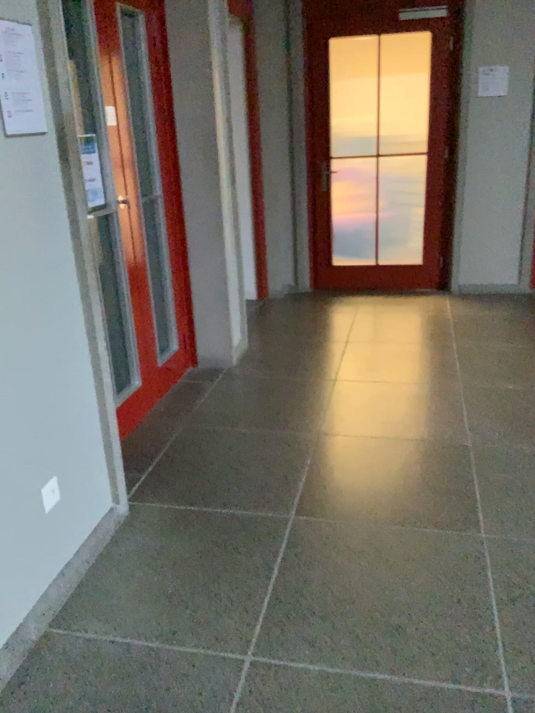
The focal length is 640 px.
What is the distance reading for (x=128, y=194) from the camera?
10.0ft

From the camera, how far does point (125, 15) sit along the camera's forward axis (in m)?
2.94

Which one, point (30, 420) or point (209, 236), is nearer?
point (30, 420)

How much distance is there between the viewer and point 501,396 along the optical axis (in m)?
3.32

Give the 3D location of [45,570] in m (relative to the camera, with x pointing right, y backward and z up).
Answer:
(-0.69, -2.00, -0.66)

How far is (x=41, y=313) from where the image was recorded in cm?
192

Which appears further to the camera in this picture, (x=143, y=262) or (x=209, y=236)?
(x=209, y=236)

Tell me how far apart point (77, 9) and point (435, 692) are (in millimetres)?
2702

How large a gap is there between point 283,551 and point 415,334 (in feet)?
8.04

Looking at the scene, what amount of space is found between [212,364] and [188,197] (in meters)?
1.02

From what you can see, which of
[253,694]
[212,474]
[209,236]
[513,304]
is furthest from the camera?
[513,304]

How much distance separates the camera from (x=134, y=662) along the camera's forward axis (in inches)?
71.0

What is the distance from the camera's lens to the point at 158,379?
3.45 m

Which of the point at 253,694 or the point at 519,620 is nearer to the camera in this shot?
the point at 253,694

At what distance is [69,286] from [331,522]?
1.26 m

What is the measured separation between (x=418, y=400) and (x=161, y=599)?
71.1 inches

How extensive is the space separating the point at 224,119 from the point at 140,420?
1771mm

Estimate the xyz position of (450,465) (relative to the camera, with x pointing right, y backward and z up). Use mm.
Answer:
(777, -2709, -462)

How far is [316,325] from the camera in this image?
183 inches

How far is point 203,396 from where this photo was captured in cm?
352

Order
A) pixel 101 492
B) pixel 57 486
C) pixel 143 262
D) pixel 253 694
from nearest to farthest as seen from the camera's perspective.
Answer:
1. pixel 253 694
2. pixel 57 486
3. pixel 101 492
4. pixel 143 262

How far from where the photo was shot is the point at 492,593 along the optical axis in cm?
200

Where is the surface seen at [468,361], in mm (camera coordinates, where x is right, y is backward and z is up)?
(1207, -3824, -28)
